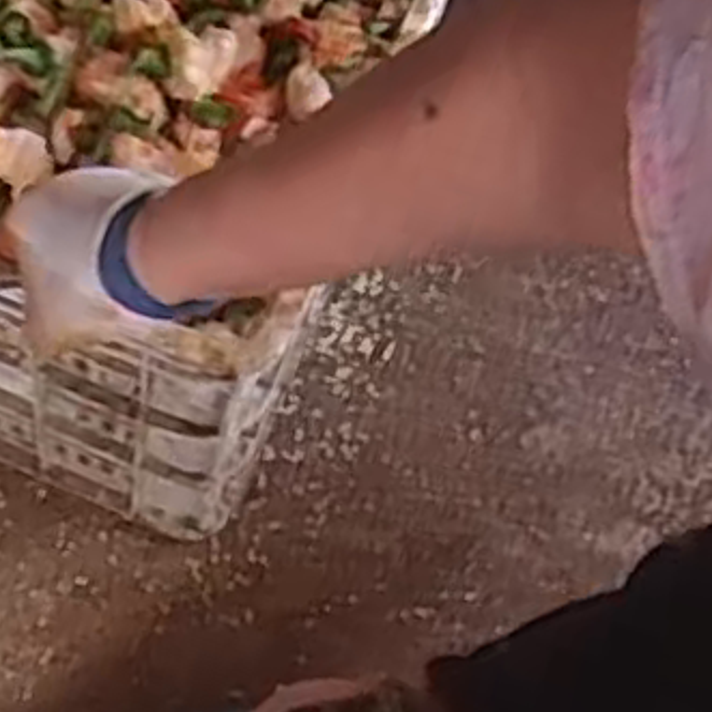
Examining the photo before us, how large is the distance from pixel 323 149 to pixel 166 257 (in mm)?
100

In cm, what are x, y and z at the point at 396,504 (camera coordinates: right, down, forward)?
(2.6, 9.8, 92.2)

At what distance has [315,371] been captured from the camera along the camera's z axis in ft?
3.149

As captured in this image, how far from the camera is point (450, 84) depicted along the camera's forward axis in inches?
17.19

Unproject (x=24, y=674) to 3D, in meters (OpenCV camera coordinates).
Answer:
(-0.206, 0.197, 0.831)

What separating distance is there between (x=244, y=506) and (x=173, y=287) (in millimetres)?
372

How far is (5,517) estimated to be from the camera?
87.7 cm

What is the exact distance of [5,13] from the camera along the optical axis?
0.955 m

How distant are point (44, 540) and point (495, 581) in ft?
0.979

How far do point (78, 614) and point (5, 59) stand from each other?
1.243 ft

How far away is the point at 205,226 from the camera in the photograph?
52.1cm

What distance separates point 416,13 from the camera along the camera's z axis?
75.7cm

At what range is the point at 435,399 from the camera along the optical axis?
0.965 meters

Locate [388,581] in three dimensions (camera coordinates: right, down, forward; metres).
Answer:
(0.019, 0.146, 0.900)

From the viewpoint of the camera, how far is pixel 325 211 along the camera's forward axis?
48.6 centimetres

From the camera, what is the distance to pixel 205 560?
34.71 inches
